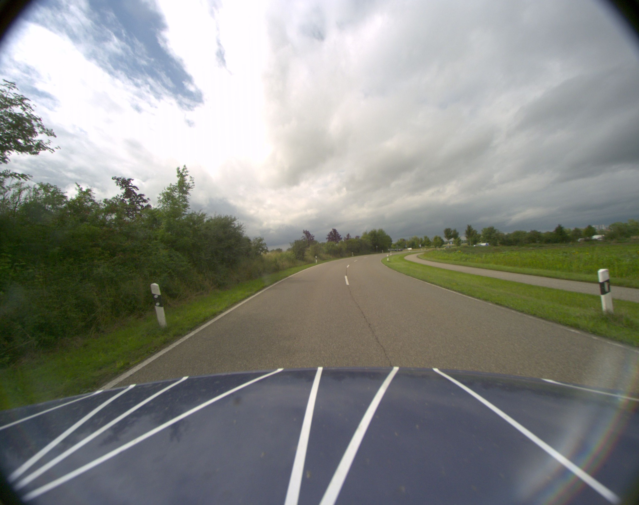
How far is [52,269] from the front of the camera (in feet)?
18.7

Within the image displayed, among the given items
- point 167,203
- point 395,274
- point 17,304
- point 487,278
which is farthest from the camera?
point 395,274

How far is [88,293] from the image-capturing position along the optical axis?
5.88 metres

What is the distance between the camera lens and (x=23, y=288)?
486 cm

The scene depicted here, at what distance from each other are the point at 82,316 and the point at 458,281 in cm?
1422

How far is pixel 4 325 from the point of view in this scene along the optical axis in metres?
3.89

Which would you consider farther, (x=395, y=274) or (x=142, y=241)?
(x=395, y=274)

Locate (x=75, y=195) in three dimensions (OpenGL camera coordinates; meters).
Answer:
(-8.41, 2.04, -7.71)

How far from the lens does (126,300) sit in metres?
5.61

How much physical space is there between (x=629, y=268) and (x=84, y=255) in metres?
20.6

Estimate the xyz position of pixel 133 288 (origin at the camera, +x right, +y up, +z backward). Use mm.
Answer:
(-5053, -896, -6034)

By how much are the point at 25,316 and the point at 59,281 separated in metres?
1.37

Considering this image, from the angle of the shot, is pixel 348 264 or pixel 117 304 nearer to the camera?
pixel 117 304

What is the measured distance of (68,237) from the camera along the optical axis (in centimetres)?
561

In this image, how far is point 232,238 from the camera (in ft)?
39.8

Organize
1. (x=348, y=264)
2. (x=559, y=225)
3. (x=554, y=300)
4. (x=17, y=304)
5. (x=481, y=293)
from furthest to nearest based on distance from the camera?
1. (x=559, y=225)
2. (x=348, y=264)
3. (x=481, y=293)
4. (x=554, y=300)
5. (x=17, y=304)

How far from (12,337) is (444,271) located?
19.6m

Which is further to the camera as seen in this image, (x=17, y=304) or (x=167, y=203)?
(x=167, y=203)

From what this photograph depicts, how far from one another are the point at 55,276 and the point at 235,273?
8112mm

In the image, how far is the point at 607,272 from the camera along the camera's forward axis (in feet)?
33.7

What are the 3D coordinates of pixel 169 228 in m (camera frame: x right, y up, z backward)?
(-6.26, 1.10, -9.30)

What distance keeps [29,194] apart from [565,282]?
2034cm

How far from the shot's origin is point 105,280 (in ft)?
18.0
